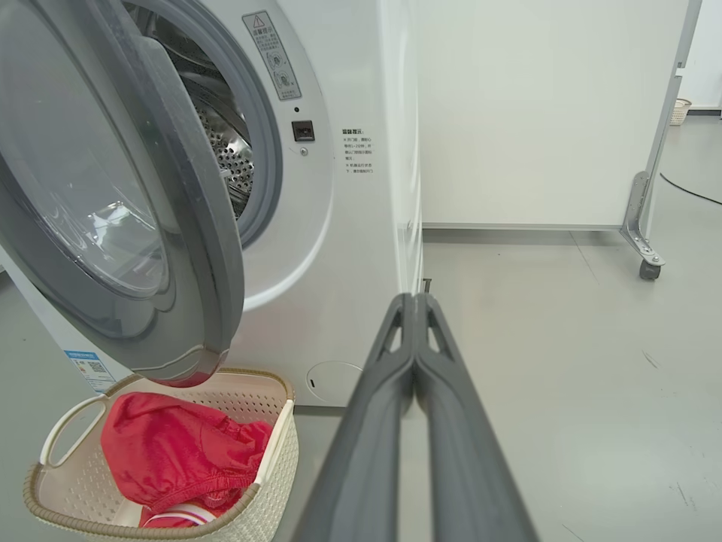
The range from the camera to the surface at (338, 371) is 0.567 meters.
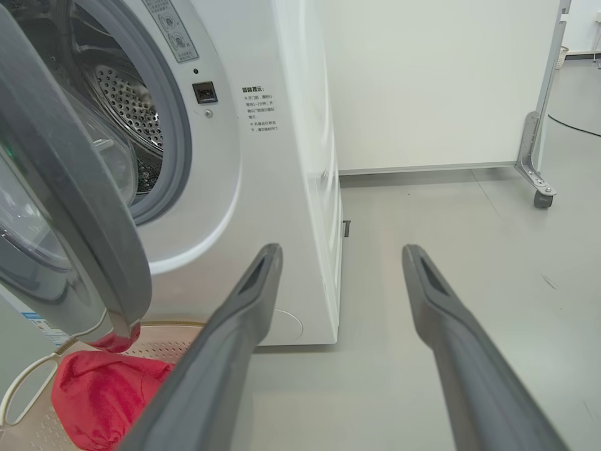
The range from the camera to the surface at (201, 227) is 0.446 meters.
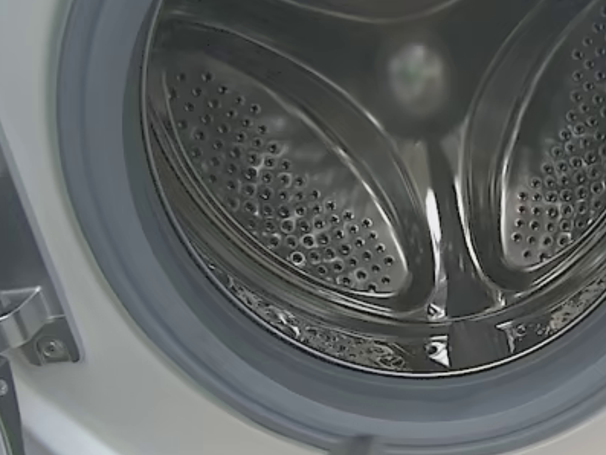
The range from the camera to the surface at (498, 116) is 0.714 meters.
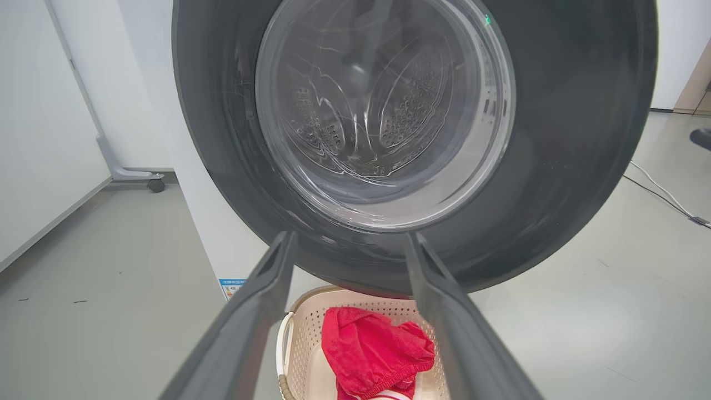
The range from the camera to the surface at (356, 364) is 0.401 meters.
